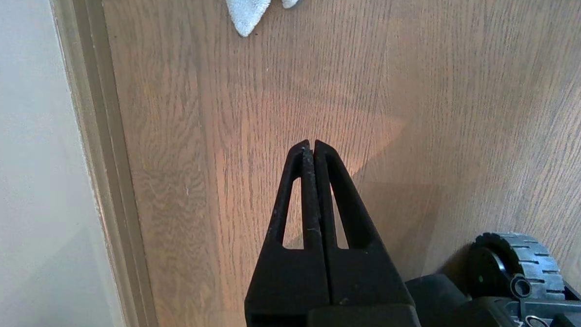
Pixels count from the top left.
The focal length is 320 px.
More than 14 centimetres between the camera and the wall at (20,159)? -> Yes
Compute the depth of the cloth at (250,8) in camera coordinates. -> Roughly 37.2 centimetres
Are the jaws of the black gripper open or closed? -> The jaws of the gripper are closed, with their tips together.
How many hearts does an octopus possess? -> Three hearts
Who's closer to the camera, the spot at pixel (190,302) or the spot at pixel (370,95)? -> The spot at pixel (370,95)
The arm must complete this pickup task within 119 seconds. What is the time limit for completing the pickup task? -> 119 seconds
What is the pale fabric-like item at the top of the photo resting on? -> The wood-grain floor
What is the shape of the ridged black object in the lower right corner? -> Round, like a wheel
